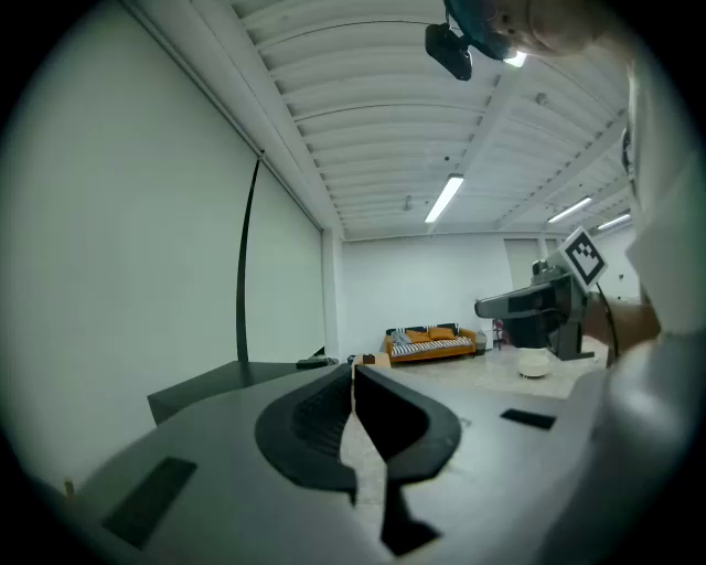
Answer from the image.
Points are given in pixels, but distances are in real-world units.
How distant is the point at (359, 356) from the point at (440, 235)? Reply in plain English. That's roughly 3.33 m.
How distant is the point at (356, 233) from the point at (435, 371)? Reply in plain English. That's roughly 3.28 m.
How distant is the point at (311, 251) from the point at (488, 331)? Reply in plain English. That's roughly 3.93 m.
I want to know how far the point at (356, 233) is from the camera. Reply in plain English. Its depth is about 3.82 m.
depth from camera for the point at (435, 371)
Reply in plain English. I'd estimate 2.52 m.
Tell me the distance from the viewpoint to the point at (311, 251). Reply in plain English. About 2.41 m from the camera.
